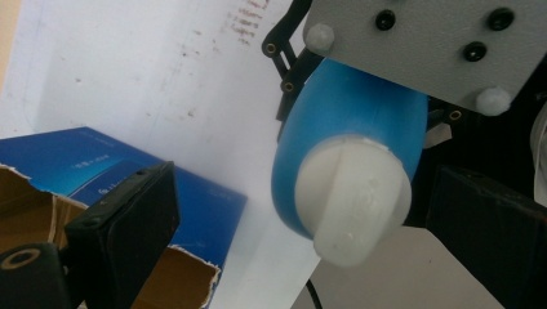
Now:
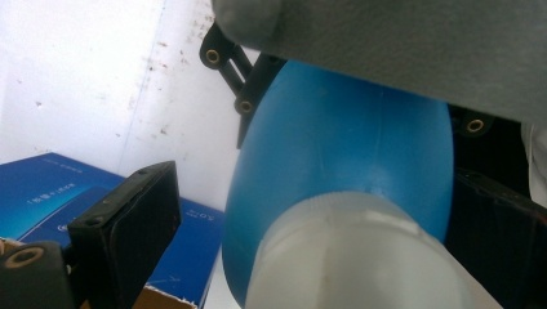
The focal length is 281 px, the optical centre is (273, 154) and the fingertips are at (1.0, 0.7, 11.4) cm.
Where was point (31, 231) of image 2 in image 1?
[78, 190]
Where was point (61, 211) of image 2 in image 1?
[100, 177]
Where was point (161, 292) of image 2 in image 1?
[190, 254]
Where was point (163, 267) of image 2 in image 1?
[189, 233]
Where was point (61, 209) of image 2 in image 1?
[100, 175]
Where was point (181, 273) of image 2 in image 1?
[205, 241]
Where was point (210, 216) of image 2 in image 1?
[228, 196]
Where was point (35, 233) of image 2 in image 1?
[81, 193]
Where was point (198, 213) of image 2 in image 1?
[217, 192]
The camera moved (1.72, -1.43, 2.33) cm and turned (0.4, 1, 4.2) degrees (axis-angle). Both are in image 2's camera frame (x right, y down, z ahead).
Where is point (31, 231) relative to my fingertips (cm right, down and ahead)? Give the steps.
Same point in image 1: (78, 190)
Lens distortion: small
Corrected for the turn = (78, 190) rotated by (-0.4, -1, -4.2) degrees = (74, 207)
Parallax in x = 74 - 31 = 43 px
Pixels from centre = 74 - 273 = -199 px
Depth = (focal length * move right - pixels from centre * move ahead) / parallax = (281 * 1.72 - (-199) * 2.33) / 43 = (483.32 - (-463.67)) / 43 = 946.99 / 43 = 22.0 cm
Right of the camera ~ -19.2 cm
Down from the camera ~ 6.1 cm
Offset = (right, down, depth) - fingertips = (-19.2, 6.1, 22.0) - (1.0, 0.7, 11.4) = (-20.2, 5.4, 10.6) cm
If I closed now, would that point be between the fingertips? no
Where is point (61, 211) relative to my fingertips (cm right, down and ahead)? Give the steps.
Same point in image 1: (100, 177)
Lens distortion: small
Corrected for the turn = (100, 177) rotated by (-0.4, -1, -4.2) degrees = (95, 192)
Parallax in x = 95 - 61 = 34 px
Pixels from centre = 95 - 273 = -178 px
Depth = (focal length * move right - pixels from centre * move ahead) / parallax = (281 * 1.72 - (-178) * 2.33) / 34 = (483.32 - (-414.74)) / 34 = 898.06 / 34 = 26.4 cm
Right of the camera ~ -20.2 cm
Down from the camera ~ 5.4 cm
Offset = (right, down, depth) - fingertips = (-20.2, 5.4, 26.4) - (1.0, 0.7, 11.4) = (-21.2, 4.7, 15.0) cm
If I closed now, would that point be between the fingertips? no
